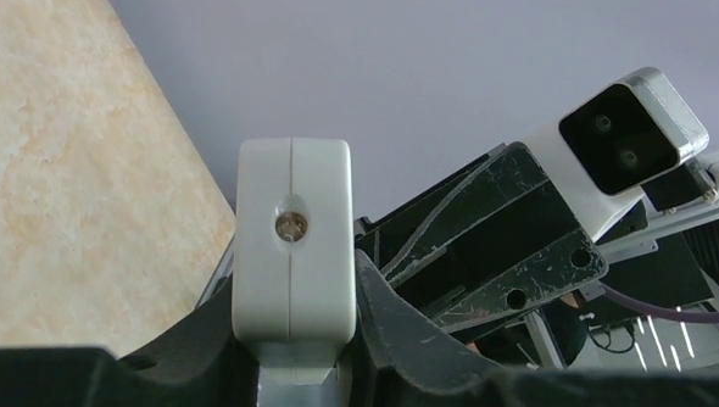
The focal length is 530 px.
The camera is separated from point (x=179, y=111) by 855 mm.
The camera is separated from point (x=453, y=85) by 829 mm.
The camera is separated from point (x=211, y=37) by 803 mm.
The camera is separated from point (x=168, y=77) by 832 mm.
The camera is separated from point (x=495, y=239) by 234 mm.
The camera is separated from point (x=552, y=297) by 226 mm.
